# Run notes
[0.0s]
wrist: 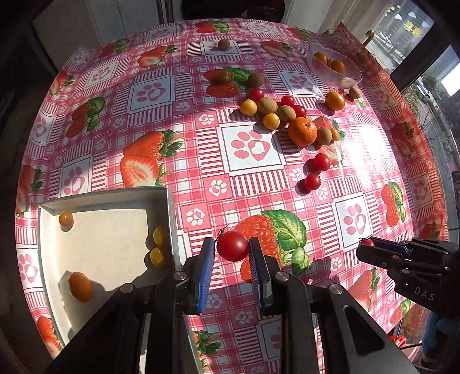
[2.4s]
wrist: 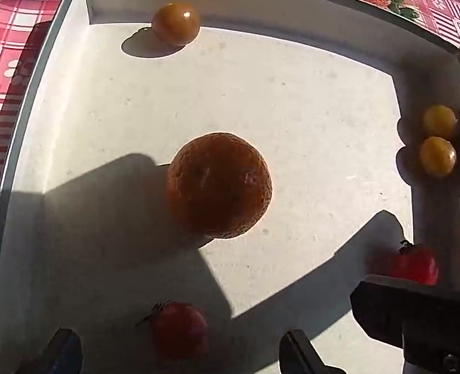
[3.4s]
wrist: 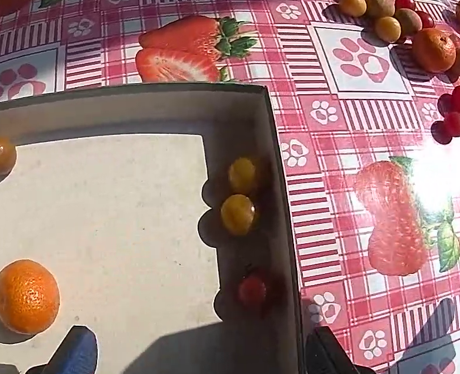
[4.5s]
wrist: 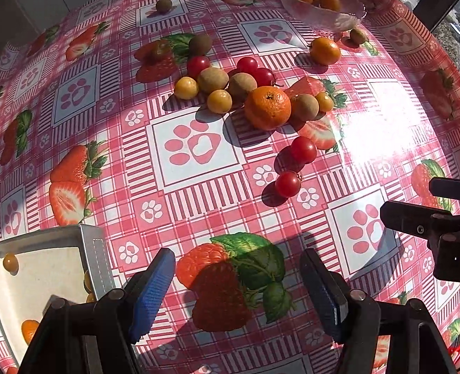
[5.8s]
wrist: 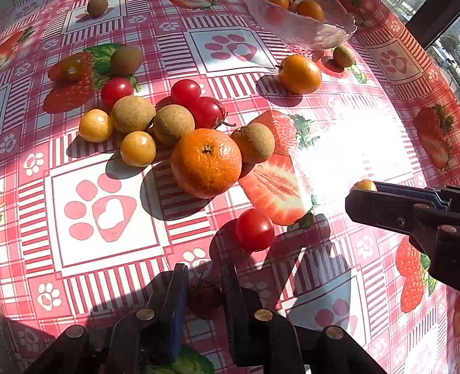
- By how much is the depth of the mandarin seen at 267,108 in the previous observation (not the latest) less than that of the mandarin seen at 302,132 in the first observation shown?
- 34 mm
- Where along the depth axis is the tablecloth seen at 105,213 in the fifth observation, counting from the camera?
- ~125 mm
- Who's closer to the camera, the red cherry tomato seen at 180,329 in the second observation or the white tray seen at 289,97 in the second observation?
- the red cherry tomato
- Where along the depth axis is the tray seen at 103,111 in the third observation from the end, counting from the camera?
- ~199 mm
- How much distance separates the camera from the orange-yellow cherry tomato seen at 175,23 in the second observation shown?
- ~148 mm
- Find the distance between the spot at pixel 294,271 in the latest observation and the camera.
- ~138 mm
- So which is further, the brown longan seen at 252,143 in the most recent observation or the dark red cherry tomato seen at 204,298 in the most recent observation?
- the brown longan
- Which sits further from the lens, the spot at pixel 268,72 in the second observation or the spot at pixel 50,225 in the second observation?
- the spot at pixel 268,72 in the second observation
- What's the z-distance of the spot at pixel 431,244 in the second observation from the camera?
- ~156 mm
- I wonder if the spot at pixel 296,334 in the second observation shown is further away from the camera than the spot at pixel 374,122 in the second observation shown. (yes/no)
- no
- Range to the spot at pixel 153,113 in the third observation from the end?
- ~209 mm
